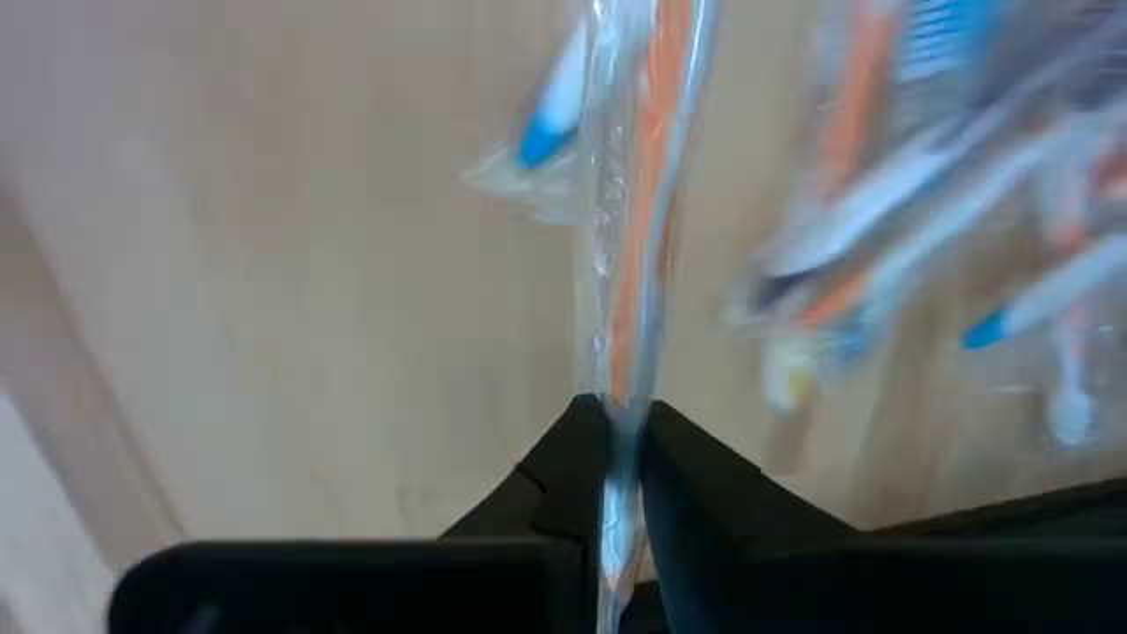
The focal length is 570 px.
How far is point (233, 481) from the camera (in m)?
0.172
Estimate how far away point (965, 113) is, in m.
0.160
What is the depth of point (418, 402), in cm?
17.4
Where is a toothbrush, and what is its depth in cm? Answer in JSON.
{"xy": [553, 122], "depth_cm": 14.2}
